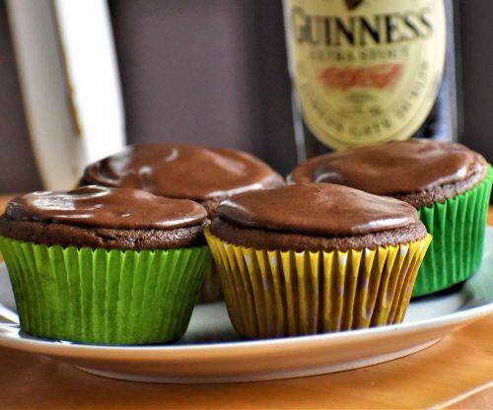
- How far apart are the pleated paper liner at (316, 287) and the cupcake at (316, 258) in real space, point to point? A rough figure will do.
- approx. 1 cm
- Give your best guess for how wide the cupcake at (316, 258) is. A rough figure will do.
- approx. 6 cm
